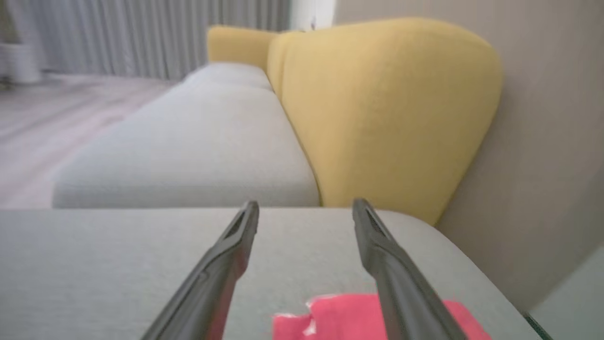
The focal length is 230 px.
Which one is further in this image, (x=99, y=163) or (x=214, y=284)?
(x=99, y=163)

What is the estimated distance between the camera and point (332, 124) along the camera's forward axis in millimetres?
523

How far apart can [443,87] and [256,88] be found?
105.6cm

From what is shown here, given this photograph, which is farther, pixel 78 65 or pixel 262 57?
pixel 78 65

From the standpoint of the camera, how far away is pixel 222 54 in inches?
89.13

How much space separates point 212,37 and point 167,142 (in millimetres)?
2199

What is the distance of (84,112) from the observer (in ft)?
5.397

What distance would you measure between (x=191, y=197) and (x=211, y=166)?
80 millimetres

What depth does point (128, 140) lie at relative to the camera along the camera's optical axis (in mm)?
539

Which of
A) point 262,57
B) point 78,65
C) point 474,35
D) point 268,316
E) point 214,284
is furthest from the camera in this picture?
point 78,65

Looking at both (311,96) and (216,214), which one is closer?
(216,214)

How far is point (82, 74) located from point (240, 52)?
210.3 centimetres

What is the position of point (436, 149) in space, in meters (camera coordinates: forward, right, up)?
(0.456, 0.264, 0.077)

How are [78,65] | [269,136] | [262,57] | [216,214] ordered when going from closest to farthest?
[216,214] → [269,136] → [262,57] → [78,65]

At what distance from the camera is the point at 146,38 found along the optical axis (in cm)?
269.6

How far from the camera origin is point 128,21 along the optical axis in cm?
256.5

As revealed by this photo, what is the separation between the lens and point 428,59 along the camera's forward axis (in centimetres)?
37.9

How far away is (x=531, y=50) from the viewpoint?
404mm

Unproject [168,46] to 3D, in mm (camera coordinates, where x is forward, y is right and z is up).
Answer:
(2789, -1638, 1752)

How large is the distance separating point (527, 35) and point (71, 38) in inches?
157.48

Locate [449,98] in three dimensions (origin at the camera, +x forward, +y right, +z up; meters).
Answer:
(0.407, 0.261, 0.161)

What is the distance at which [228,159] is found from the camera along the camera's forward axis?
20.83 inches

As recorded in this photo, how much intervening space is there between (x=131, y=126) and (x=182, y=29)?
2919 millimetres
